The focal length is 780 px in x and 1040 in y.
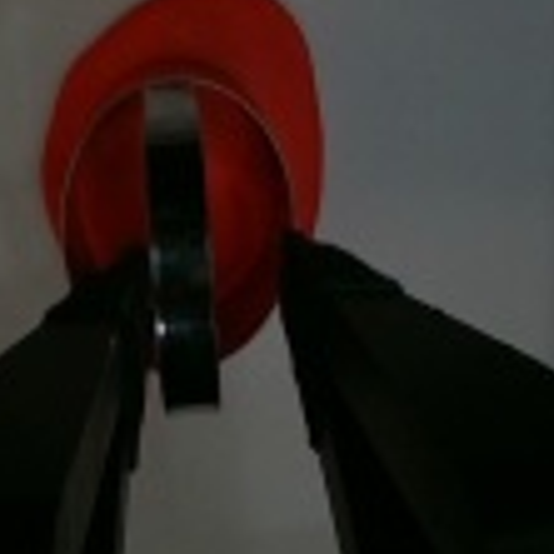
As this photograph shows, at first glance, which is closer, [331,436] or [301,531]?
[331,436]

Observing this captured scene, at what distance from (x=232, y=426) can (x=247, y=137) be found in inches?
3.20

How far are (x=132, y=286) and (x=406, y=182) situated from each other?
0.500 feet

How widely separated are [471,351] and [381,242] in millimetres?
164

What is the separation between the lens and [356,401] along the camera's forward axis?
0.354 feet

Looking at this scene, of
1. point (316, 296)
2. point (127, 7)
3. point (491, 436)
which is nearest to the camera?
point (491, 436)

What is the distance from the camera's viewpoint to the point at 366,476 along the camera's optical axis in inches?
4.71

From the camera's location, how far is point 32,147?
0.237 metres

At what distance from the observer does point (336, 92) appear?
24.8 centimetres

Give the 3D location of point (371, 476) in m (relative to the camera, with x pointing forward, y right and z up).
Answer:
(0.119, 0.013, -0.022)

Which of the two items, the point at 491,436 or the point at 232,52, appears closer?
the point at 491,436

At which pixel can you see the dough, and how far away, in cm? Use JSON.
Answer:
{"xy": [227, 32], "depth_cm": 23.1}

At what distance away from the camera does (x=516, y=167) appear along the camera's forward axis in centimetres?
26.3

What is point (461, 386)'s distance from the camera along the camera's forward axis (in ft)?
0.303

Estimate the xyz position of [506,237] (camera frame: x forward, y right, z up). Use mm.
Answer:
(269, 75, 10)

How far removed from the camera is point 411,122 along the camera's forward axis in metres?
0.254

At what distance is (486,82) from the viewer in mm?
254

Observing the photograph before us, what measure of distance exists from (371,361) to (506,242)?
0.182m
